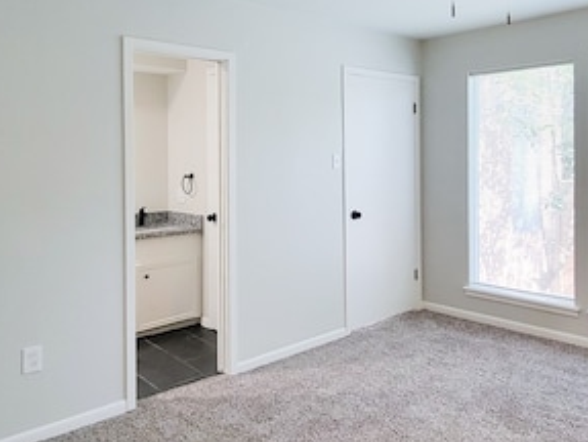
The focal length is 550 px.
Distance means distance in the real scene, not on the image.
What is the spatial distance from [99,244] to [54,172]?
454mm

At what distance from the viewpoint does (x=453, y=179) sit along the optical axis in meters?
4.62

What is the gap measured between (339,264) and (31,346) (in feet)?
6.93

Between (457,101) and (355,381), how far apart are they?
2466 mm

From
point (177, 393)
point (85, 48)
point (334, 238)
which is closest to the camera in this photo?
point (85, 48)

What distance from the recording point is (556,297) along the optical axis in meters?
4.04

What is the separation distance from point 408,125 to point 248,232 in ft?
6.09

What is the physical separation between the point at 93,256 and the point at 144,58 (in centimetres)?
188

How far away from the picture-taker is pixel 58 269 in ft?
10.1

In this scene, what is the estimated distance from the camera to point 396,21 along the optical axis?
4.03 metres

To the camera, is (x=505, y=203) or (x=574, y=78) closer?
(x=574, y=78)

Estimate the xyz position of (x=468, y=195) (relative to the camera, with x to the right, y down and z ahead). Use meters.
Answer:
(1.51, -0.24, 4.53)

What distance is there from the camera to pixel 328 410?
10.4 ft

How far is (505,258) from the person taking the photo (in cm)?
440

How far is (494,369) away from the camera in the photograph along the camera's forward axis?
356 cm

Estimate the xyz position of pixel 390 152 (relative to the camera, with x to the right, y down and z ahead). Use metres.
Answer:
(0.85, -0.61, 4.59)

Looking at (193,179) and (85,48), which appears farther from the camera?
(193,179)

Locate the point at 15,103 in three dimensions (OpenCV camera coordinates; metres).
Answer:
(-1.34, -0.60, 2.85)

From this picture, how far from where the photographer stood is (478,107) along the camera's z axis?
175 inches

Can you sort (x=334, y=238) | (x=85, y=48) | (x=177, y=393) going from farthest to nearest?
1. (x=334, y=238)
2. (x=177, y=393)
3. (x=85, y=48)

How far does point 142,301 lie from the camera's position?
453cm

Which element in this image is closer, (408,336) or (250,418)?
(250,418)

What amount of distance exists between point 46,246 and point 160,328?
1.84m
